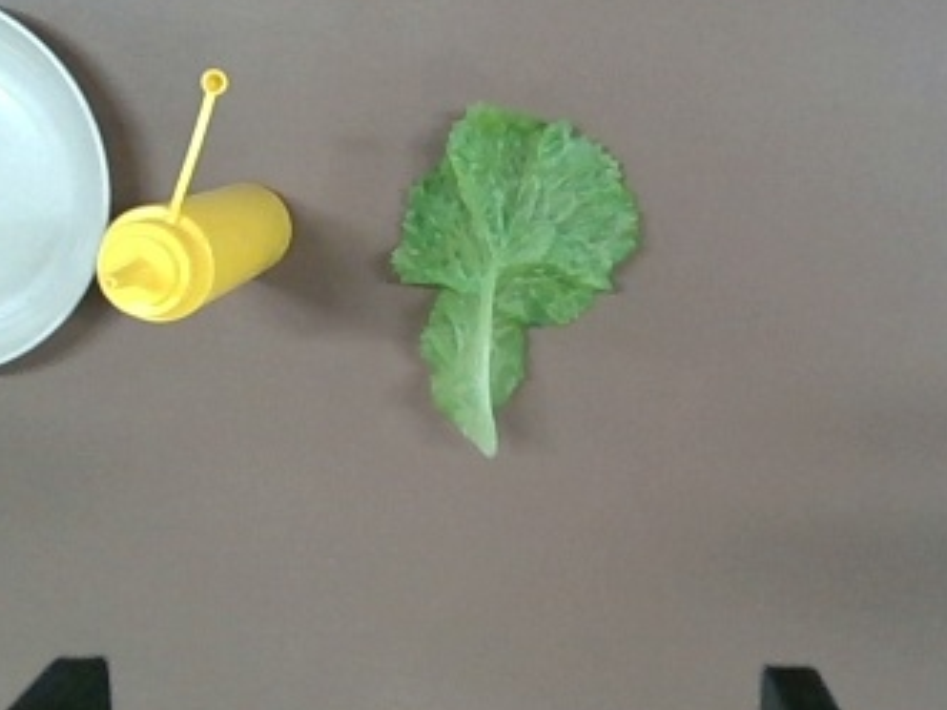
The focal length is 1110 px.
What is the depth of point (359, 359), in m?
0.60
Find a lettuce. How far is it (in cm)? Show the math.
Location: (513, 241)
Endpoints: (424, 360), (582, 135)
Apparent span = √((582 - 424)² + (360 - 135)²) = 275 px
Real span ≈ 14.1 cm
Depth = focal length × real span / apparent span = 1110 × 14.1 / 275 = 56.9 cm
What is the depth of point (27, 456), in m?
0.61
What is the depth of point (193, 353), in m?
0.60
